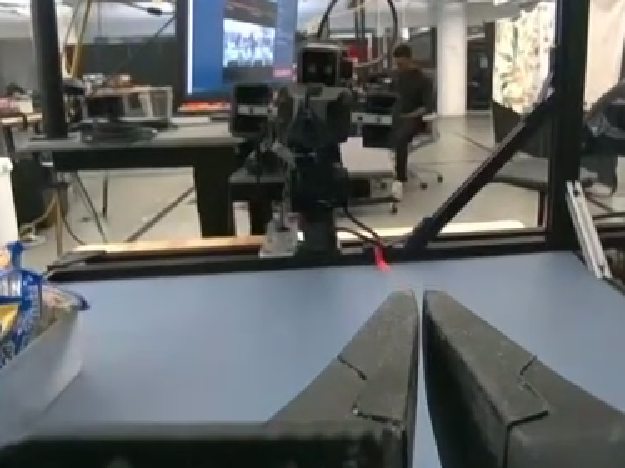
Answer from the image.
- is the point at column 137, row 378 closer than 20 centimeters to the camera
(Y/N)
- N
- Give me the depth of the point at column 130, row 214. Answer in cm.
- 422.0 centimeters
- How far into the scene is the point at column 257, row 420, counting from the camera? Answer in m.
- 0.442 meters
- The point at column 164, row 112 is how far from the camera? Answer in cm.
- 149.3 centimeters
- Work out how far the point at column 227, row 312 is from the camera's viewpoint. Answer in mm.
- 646 millimeters
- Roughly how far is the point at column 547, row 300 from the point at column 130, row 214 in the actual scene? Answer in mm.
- 3970 millimeters
